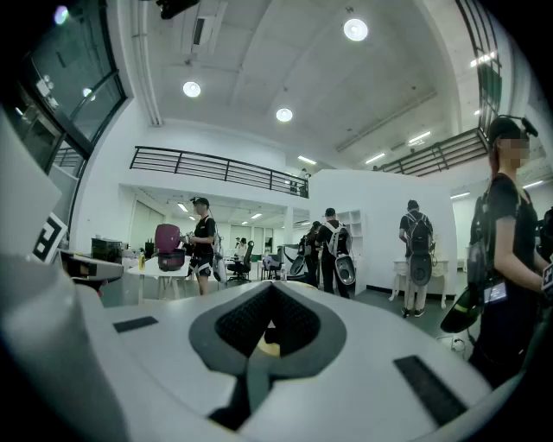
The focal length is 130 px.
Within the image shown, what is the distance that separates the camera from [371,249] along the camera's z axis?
2501mm

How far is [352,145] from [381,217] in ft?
13.859

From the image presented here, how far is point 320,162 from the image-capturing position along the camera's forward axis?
5.511 meters

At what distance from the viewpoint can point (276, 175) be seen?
4.593 m

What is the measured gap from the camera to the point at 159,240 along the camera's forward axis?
3.347ft

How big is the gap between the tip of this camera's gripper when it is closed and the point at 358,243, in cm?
343.1

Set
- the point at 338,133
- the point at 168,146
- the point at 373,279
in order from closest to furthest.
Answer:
the point at 373,279, the point at 168,146, the point at 338,133

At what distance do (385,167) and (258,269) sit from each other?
18.635ft

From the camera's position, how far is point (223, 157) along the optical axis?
12.584 feet

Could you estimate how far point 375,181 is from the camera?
2581 millimetres

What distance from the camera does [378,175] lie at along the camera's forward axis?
2510 millimetres

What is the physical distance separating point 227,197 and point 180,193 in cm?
141.0

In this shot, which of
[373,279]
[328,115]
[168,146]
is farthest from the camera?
[328,115]

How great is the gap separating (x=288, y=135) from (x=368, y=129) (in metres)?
3.362

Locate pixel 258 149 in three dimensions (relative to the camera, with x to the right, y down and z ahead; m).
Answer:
(-0.598, -2.556, 4.522)

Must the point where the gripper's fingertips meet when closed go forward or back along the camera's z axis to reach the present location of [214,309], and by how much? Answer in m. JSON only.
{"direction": "back", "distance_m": 0.048}

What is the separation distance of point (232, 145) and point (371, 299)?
5744mm

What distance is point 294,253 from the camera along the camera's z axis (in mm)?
3376

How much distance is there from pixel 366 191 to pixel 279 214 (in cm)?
334.7

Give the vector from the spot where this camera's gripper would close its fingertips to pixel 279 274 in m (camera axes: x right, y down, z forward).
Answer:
(0.109, 1.162, 2.563)

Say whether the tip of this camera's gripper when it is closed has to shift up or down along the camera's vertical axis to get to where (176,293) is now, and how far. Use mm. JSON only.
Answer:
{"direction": "down", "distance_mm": 719}

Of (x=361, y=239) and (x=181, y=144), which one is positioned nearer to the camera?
(x=361, y=239)

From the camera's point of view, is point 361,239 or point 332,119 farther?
point 332,119

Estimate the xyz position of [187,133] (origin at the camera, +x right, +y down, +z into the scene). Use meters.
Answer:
(-2.898, -2.829, 3.406)

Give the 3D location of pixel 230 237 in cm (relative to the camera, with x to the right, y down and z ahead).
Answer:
(-209.2, 94.0, 589.0)

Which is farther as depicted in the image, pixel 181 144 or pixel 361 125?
pixel 361 125

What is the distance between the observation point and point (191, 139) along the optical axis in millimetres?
3426
